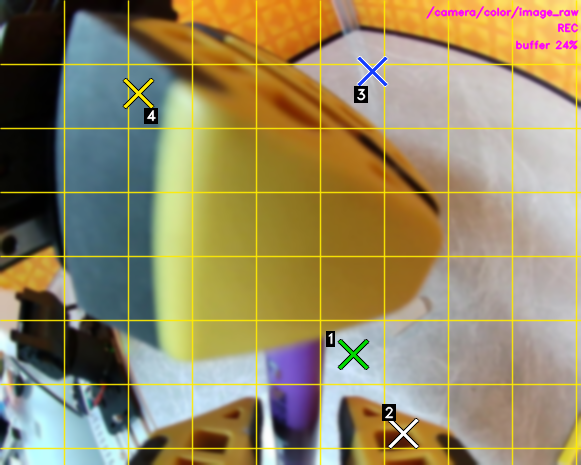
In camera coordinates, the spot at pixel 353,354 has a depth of 9 inches.
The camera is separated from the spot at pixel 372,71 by 17 inches.
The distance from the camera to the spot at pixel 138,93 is 1 inch.
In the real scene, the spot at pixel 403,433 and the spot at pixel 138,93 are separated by 3 inches, point to point.
